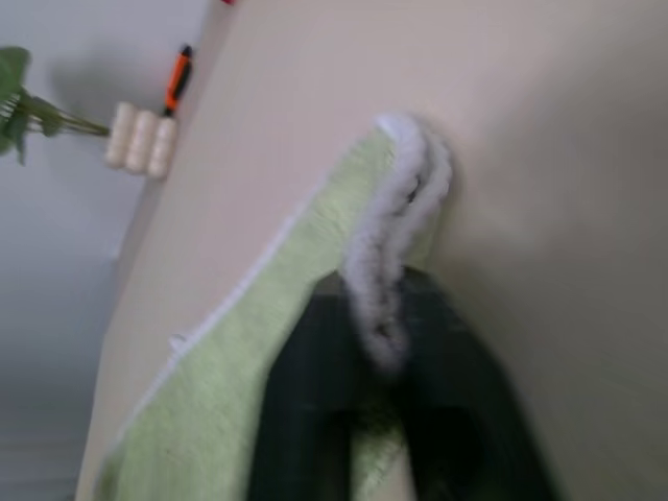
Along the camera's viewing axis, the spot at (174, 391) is 0.264 m out.
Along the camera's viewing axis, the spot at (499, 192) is 0.102 m out.
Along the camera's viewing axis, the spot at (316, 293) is 0.072 m out.
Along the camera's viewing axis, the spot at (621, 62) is 0.087 m out.
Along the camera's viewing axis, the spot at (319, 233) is 0.161 m out.
